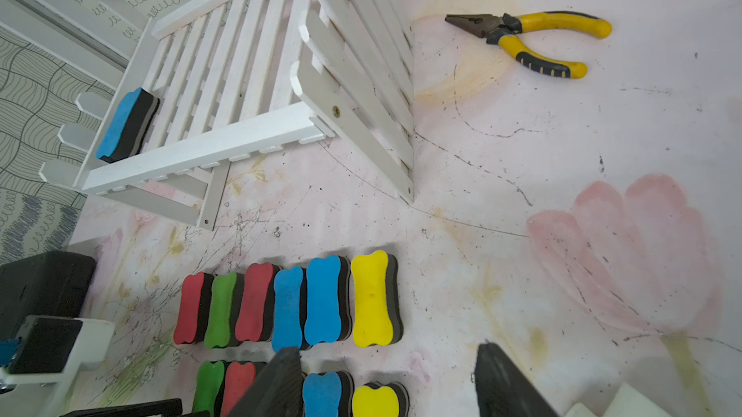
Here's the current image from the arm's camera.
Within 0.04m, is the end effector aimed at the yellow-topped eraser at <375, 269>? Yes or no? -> no
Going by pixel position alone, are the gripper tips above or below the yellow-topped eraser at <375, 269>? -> below
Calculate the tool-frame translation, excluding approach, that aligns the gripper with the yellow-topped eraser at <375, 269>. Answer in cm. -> left by 0.9cm; down by 8.8cm
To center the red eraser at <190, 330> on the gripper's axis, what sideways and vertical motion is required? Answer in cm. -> left by 21.5cm; down by 19.4cm
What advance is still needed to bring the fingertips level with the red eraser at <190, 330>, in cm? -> 17.0cm
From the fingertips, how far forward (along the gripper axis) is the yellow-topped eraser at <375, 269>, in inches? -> 5.6in
